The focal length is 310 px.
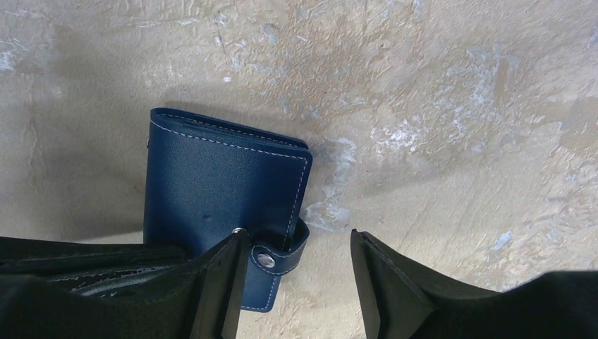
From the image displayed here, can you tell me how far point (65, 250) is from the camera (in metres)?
0.122

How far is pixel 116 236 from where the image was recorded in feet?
0.577

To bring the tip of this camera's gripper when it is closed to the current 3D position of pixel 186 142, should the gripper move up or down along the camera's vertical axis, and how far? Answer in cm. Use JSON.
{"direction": "up", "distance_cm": 4.0}

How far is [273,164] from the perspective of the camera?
0.138m

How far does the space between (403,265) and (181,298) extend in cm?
6.5

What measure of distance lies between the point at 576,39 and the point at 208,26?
0.549 ft

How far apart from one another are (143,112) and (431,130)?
0.469 feet

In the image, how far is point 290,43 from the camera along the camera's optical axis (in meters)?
0.135

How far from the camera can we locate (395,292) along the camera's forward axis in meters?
0.087

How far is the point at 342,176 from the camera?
6.52 inches

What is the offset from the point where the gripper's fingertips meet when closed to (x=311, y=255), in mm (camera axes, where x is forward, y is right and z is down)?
(40, 6, 24)

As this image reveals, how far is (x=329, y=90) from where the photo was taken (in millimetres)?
145

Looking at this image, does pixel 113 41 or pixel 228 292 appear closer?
pixel 228 292

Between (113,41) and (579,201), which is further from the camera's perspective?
(579,201)

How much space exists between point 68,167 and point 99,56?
62 mm

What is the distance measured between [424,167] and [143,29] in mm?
150

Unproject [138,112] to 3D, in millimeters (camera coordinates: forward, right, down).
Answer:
(145, -80, -29)

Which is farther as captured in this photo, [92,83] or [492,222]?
[492,222]

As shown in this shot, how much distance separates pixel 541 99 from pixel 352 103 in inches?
3.76

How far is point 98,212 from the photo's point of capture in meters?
0.168

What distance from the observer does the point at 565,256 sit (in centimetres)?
19.9

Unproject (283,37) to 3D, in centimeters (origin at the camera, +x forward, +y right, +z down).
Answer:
(13.4, -0.9, -6.0)

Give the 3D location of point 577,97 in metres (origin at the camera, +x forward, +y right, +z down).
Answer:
(0.152, 0.137, -0.038)

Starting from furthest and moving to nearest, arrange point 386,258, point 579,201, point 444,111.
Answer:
point 579,201 → point 444,111 → point 386,258

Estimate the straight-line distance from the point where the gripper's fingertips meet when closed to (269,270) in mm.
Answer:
31

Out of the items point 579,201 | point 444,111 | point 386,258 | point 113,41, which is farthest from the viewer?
point 579,201

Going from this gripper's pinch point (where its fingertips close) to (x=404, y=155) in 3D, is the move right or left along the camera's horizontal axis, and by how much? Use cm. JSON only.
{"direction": "right", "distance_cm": 5.5}
